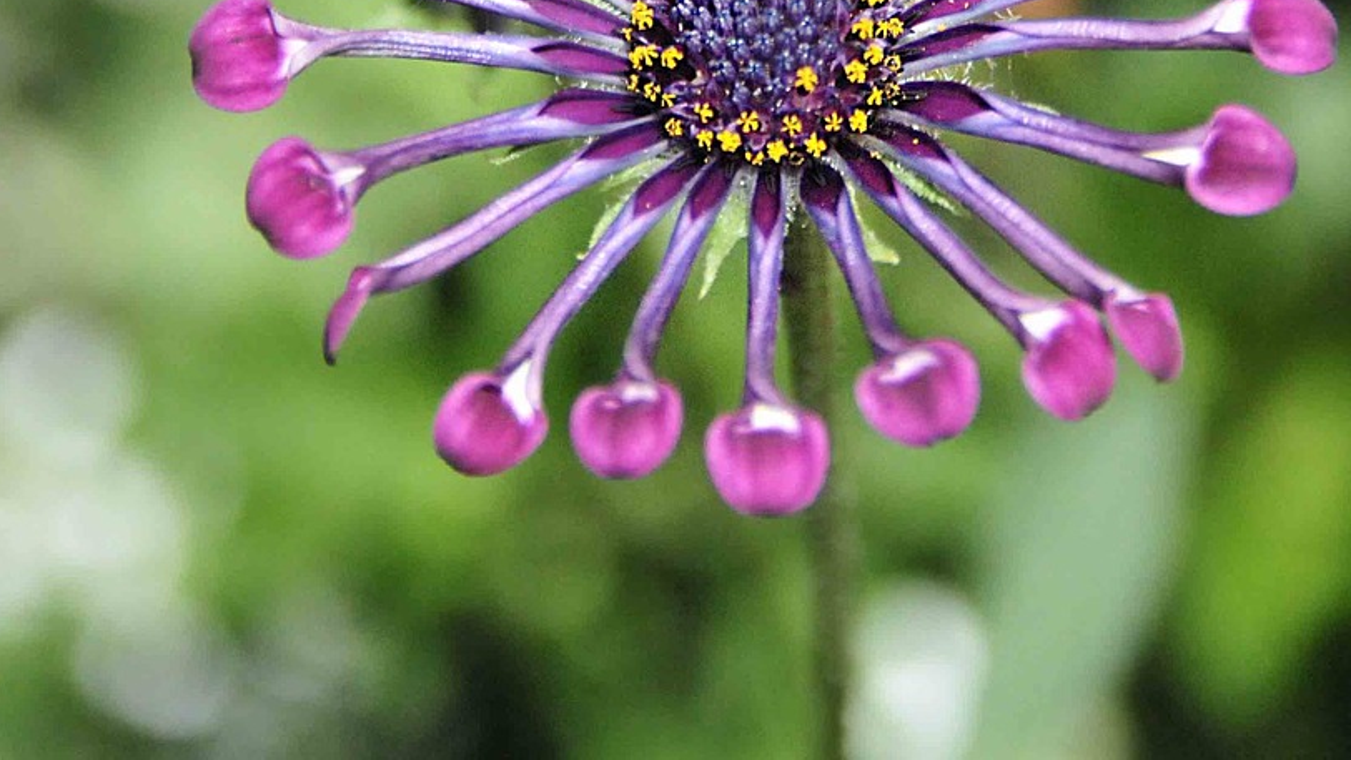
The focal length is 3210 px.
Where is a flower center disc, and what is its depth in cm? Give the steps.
Position in the image: (764, 42)
Opposite edges: (628, 44), (900, 35)
Size in pixels = √((900 − 628)² + (44 − 35)²) = 272 px
Real size ≈ 1.3 cm
Depth = focal length × real size / size in pixels = 3210 × 1.3 / 272 = 15.3 cm
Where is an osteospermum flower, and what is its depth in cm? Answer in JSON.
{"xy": [771, 24], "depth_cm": 15.0}
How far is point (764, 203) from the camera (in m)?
0.144
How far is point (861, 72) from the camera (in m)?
0.150
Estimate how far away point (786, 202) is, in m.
0.144
